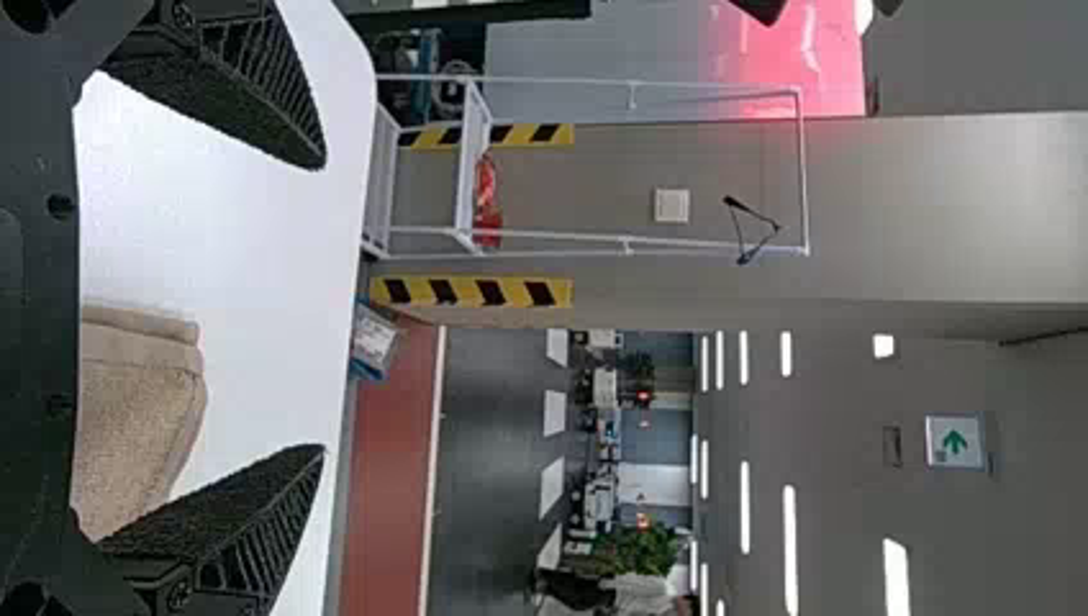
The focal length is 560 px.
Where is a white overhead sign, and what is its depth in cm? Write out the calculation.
Location: (953, 432)
Edges: (955, 417), (955, 465)
Span in pixels = 465 - 417 = 48 px
Real span: about 22.3 cm
Depth = focal length * real span / span in pixels = 560 * 22.3 / 48 = 260.2 cm
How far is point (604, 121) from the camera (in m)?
2.15
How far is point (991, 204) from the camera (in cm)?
184.4
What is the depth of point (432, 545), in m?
3.08
